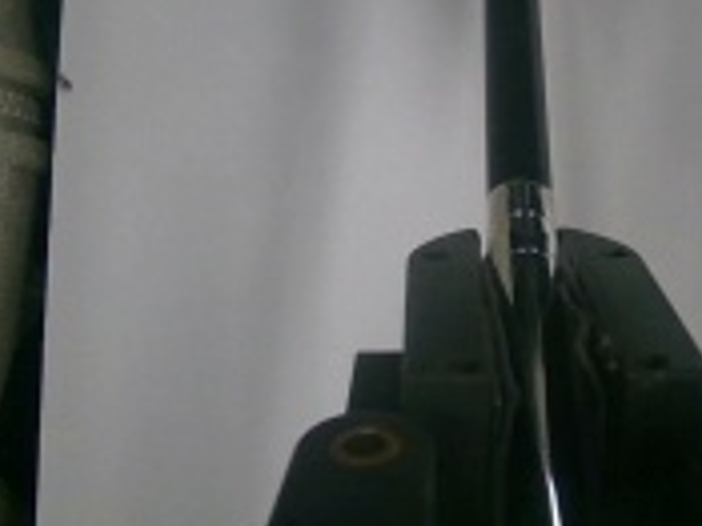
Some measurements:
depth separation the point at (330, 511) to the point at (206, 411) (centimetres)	12.4
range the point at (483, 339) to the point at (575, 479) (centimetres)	1.6
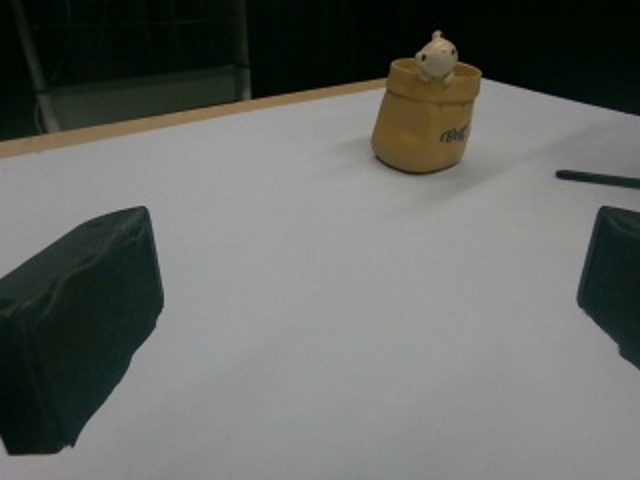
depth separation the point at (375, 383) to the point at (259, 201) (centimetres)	13.2
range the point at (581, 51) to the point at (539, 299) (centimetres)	71.2
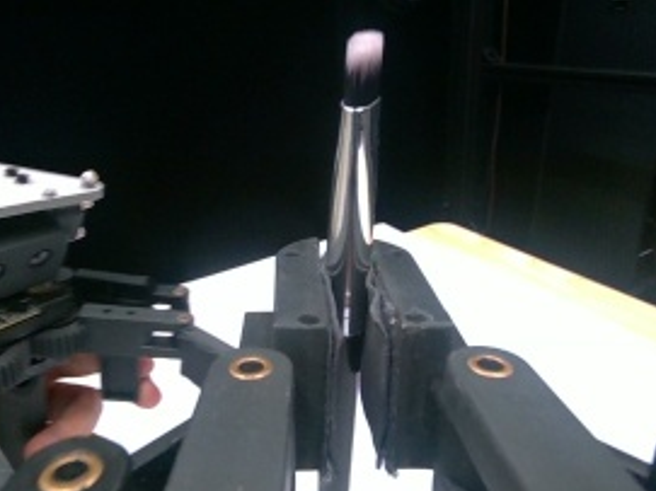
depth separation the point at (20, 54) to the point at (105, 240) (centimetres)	22.1
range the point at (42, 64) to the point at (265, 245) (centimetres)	68.7
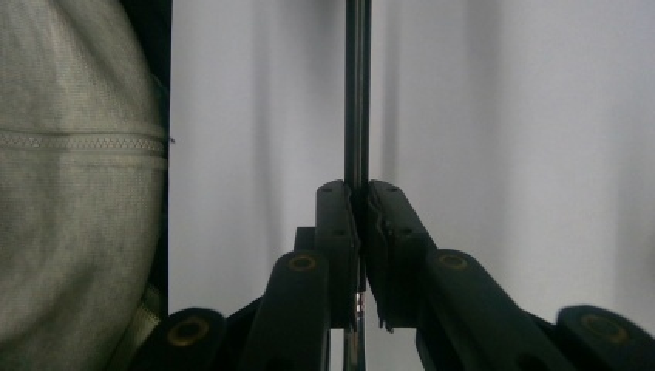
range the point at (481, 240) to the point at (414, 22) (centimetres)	12.4
